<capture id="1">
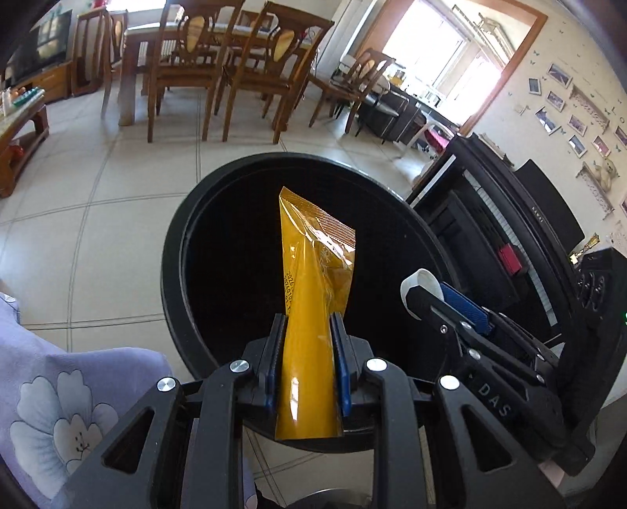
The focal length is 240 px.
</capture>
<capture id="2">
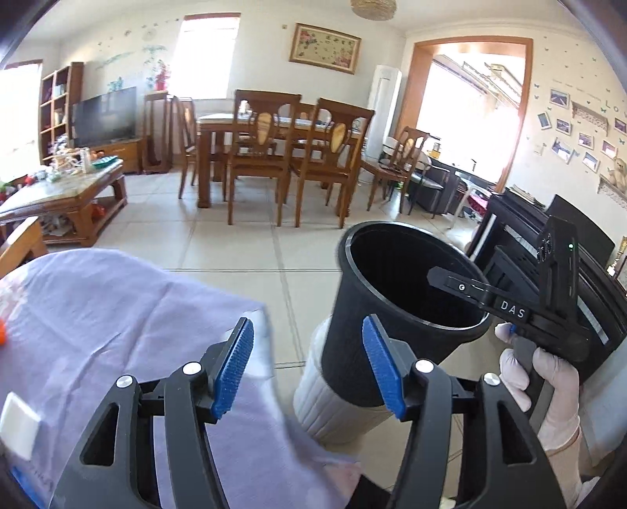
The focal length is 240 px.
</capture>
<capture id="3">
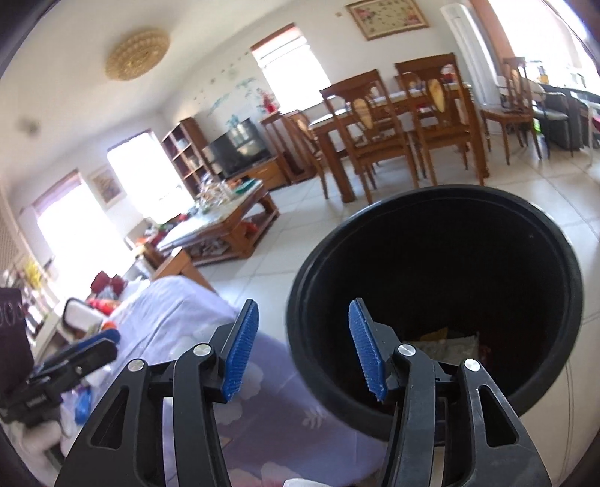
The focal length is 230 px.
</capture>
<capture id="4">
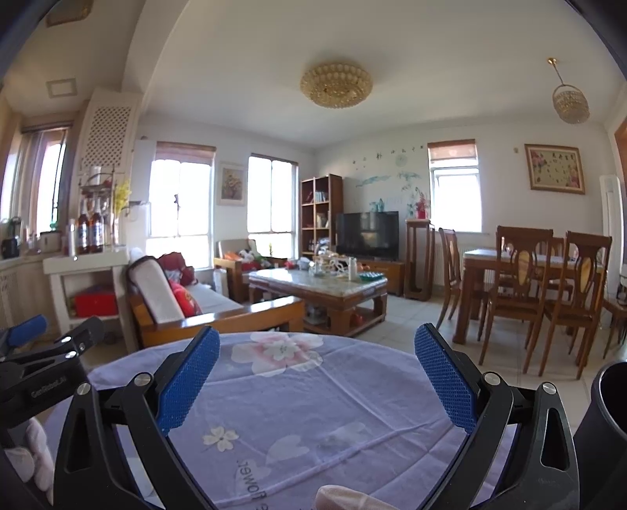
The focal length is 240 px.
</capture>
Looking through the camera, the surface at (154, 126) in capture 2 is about 234.1 centimetres away.
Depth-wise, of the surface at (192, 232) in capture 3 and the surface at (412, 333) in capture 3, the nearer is the surface at (412, 333) in capture 3.
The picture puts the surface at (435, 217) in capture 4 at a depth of 324.6 centimetres.
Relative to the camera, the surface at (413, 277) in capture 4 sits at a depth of 324.6 centimetres.
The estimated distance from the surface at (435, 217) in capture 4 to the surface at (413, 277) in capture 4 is 97.3 centimetres.
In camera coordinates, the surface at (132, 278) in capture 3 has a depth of 289.0 centimetres.
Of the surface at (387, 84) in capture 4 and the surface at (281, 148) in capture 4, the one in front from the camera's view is the surface at (387, 84) in capture 4.
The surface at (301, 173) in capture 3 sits 323.4 centimetres from the camera.
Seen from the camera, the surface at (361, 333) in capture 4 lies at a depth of 211.9 centimetres.
